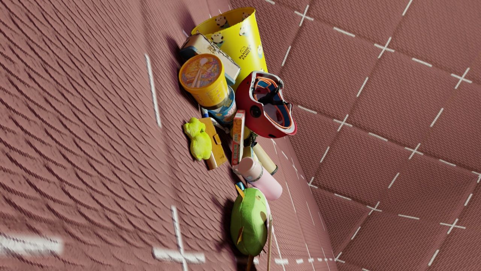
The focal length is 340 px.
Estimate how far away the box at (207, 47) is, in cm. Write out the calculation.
Edges: (184, 41), (239, 73)
Real size parallel to the image plane ~ 17.9 cm
Apparent size = sqrt((239 - 184)**2 + (73 - 41)**2) = 64 px
Distance from the camera = focal length * real size / apparent size = 340 * 17.9 / 64 = 95.1 cm
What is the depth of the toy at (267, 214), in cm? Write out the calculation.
Edges: (252, 186), (273, 233)
Real size parallel to the image plane ~ 15.4 cm
Apparent size = sqrt((273 - 252)**2 + (233 - 186)**2) = 51 px
Distance from the camera = focal length * real size / apparent size = 340 * 15.4 / 51 = 102.7 cm
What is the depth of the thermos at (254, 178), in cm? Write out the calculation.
Edges: (239, 161), (280, 195)
Real size parallel to the image plane ~ 16.6 cm
Apparent size = sqrt((280 - 239)**2 + (195 - 161)**2) = 53 px
Distance from the camera = focal length * real size / apparent size = 340 * 16.6 / 53 = 106.5 cm
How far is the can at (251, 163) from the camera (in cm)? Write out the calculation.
Edges: (243, 148), (260, 177)
Real size parallel to the image plane ~ 11.2 cm
Apparent size = sqrt((260 - 243)**2 + (177 - 148)**2) = 34 px
Distance from the camera = focal length * real size / apparent size = 340 * 11.2 / 34 = 112.0 cm
